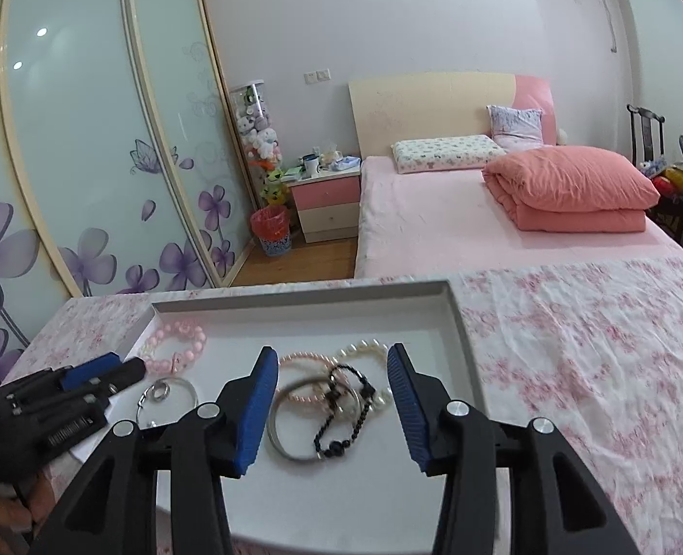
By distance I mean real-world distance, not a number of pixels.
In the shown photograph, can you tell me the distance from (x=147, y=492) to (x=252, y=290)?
0.254m

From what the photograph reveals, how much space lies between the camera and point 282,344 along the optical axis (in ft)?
0.867

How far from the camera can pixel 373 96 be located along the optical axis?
1699mm

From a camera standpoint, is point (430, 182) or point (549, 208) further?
point (430, 182)

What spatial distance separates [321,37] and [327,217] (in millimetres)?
1295

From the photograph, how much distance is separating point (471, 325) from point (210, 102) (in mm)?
2092

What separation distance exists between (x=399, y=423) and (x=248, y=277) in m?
1.789

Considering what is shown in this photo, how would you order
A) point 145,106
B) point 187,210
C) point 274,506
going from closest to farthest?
point 274,506
point 145,106
point 187,210

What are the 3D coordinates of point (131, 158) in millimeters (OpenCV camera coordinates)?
(-954, -543, 1034)

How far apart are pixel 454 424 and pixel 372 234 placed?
1021 millimetres

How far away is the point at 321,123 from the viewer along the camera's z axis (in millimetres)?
1900

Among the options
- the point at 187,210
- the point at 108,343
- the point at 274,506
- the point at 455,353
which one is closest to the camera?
the point at 274,506

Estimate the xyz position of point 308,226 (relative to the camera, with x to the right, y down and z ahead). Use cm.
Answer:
(-21.8, -34.1, 198.0)

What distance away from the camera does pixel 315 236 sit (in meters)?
2.015

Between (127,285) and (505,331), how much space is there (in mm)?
1312

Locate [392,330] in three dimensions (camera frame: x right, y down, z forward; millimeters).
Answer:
(44, 46, 253)

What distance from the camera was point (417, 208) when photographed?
1183mm

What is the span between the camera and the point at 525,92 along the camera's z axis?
1.493m

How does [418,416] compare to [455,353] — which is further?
[455,353]

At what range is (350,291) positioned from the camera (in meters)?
0.267

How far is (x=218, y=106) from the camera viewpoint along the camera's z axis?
172.9cm

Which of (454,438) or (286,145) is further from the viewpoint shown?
(286,145)

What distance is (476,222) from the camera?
101.6 cm
